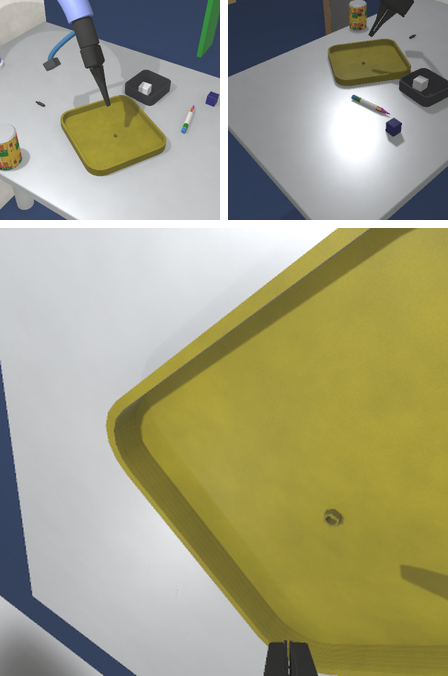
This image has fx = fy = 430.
which one closer to camera, the tray seen at (417, 456) or the nut seen at (330, 519)?
a. the nut
b. the tray

b.

which one closer to camera, the spot at pixel (157, 502) or the spot at pixel (245, 375)?
a. the spot at pixel (157, 502)
b. the spot at pixel (245, 375)

b.

which one closer to camera, the spot at pixel (380, 309) or the spot at pixel (197, 568)?
a. the spot at pixel (380, 309)
b. the spot at pixel (197, 568)

a.

Please tell me the depth of the spot at pixel (107, 597) as seen from the camera.
a. 0.528 meters
b. 0.795 meters

a.

